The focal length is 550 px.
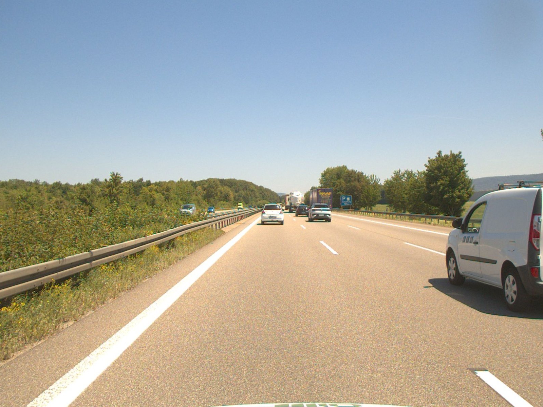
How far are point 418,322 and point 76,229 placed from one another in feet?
19.5

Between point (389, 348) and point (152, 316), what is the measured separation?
3529 millimetres

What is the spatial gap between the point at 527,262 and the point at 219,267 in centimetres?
756

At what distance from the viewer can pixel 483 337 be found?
6.33m

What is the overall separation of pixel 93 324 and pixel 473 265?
21.3 ft

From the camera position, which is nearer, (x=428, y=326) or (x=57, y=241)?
(x=428, y=326)

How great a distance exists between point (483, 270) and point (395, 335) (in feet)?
11.6

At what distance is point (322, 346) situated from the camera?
234 inches

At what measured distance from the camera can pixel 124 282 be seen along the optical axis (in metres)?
10.0

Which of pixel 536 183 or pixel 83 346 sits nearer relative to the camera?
pixel 83 346

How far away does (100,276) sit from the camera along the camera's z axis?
9.70m

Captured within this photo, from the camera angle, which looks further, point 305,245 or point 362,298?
point 305,245

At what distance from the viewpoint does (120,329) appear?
6.75 m

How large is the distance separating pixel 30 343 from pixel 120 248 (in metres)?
5.01

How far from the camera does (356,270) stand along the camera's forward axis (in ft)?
42.2

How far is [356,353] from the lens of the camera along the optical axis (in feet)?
18.7

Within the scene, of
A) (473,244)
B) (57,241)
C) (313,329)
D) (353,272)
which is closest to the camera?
(313,329)

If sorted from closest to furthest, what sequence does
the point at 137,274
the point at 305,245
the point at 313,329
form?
the point at 313,329, the point at 137,274, the point at 305,245

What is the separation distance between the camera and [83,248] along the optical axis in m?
9.06

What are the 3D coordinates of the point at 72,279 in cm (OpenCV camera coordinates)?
(-312, 113, 871)

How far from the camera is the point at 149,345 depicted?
6.08 m

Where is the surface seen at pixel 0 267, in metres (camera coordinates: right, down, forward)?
(-3.42, 0.77, 7.05)

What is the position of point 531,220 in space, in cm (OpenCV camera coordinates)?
(370, 23, 768)
